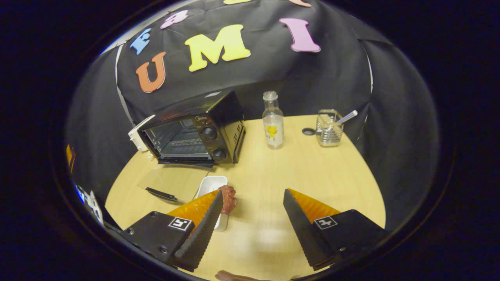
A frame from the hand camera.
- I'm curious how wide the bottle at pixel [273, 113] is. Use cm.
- About 5.8 centimetres.
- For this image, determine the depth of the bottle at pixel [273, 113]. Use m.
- About 0.333 metres.
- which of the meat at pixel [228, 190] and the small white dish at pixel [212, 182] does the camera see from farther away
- The small white dish.
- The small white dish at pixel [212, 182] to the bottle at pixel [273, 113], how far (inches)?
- About 10.2 inches.
